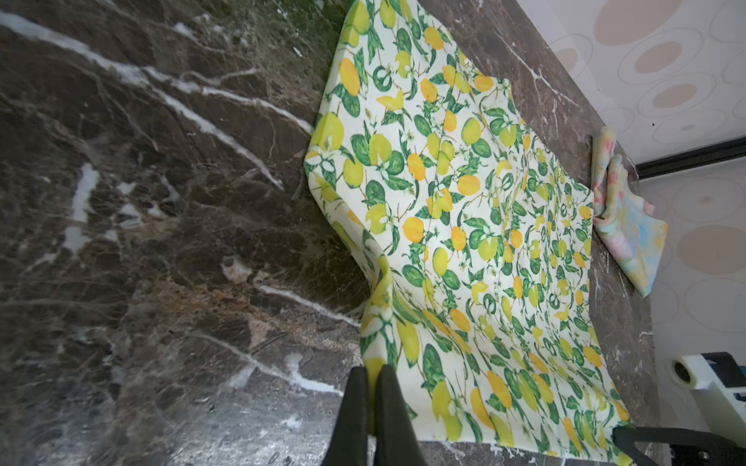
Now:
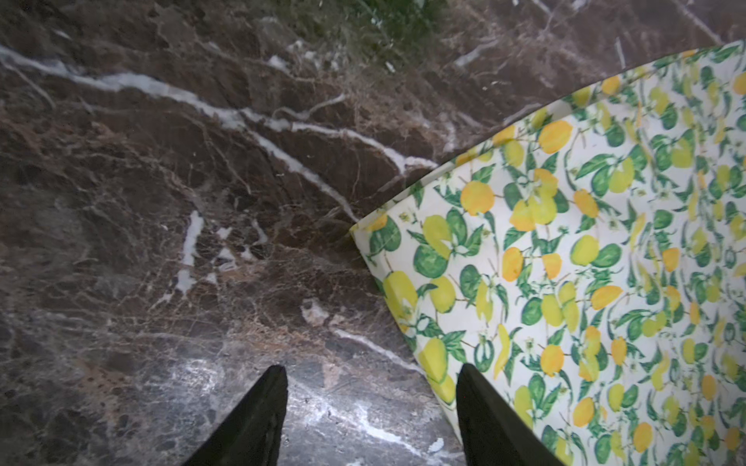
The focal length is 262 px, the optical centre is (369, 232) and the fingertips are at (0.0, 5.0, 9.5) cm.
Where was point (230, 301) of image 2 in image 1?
[137, 261]
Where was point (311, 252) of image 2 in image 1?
[229, 210]
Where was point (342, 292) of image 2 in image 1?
[265, 249]
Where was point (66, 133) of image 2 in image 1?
out of view
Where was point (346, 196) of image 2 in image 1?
[263, 159]
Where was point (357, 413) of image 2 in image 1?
[289, 367]
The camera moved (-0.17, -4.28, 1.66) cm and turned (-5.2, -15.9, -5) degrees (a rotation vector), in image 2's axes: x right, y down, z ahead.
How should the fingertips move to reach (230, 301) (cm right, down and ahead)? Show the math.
In image 1: (137, 261)
Lens distortion: small
Without the rotation = (137, 261) rotated by (5.2, 15.9, 5) degrees = (243, 220)
Parallax in y = 220 - 301 = -81 px
Pixels from centre = 220 - 232 = -12 px
Depth = (focal length × move down - pixels from centre × move ahead) / parallax = (262 × (-4.28) - (-12) × 1.66) / (-81) = (-1121.36 - (-19.92)) / (-81) = -1101.44 / (-81) = 13.6 cm
Right of the camera ≈ -7.2 cm
Down from the camera ≈ 3.4 cm
From the fingertips = (right, down, depth) - fingertips = (-7.2, 3.4, 13.6) - (0.0, 5.0, 9.5) = (-7.2, -1.6, 4.1) cm
Would the fingertips close on that exact spot? no
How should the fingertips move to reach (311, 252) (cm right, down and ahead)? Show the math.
In image 1: (229, 210)
Lens distortion: small
Without the rotation = (229, 210) rotated by (5.2, 15.9, 5) degrees = (314, 181)
Parallax in y = 181 - 252 = -71 px
Pixels from centre = 181 - 232 = -51 px
Depth = (focal length × move down - pixels from centre × move ahead) / parallax = (262 × (-4.28) - (-51) × 1.66) / (-71) = (-1121.36 - (-84.66)) / (-71) = -1036.7 / (-71) = 14.6 cm
Right of the camera = (x - centre x) × depth / focal length = (311 - 369) × 14.6 / 262 = -3.2 cm
Down from the camera = (y - centre y) × depth / focal length = (252 - 232) × 14.6 / 262 = 1.1 cm
From the fingertips = (right, down, depth) - fingertips = (-3.2, 1.1, 14.6) - (0.0, 5.0, 9.5) = (-3.2, -3.9, 5.1) cm
Would the fingertips close on that exact spot? no
